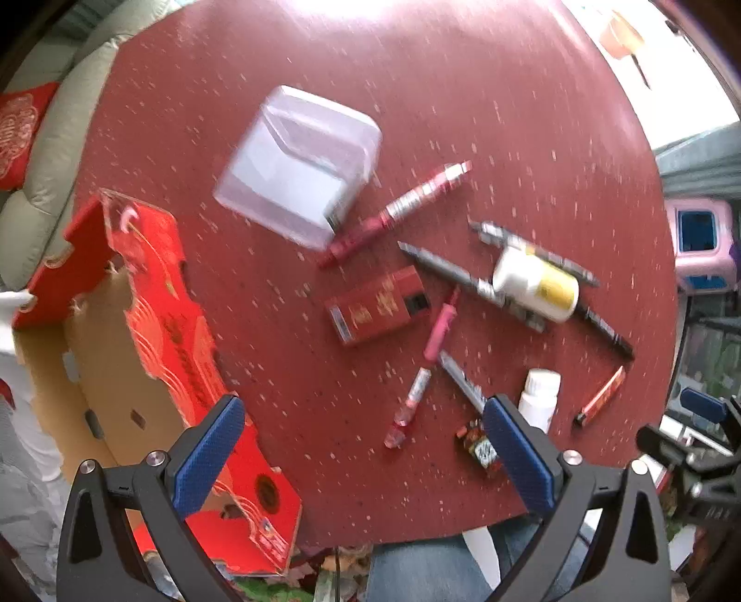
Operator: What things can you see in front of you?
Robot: A table, pens, bottles, small boxes, a plastic container and a cardboard box.
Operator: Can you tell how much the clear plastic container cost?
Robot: No, I can't tell its price.
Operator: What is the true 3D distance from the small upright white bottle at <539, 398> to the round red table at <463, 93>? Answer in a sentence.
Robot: I get 273 millimetres.
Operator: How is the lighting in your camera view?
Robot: The scene is well lit, with many small bright reflections on the shiny tabletop.
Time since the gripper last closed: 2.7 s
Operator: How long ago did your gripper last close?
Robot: My gripper last closed 2.7 seconds ago.
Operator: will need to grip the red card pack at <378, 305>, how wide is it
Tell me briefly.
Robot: Around 38 millimetres across.
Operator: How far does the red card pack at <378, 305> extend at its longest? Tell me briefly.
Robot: 69 millimetres or so.
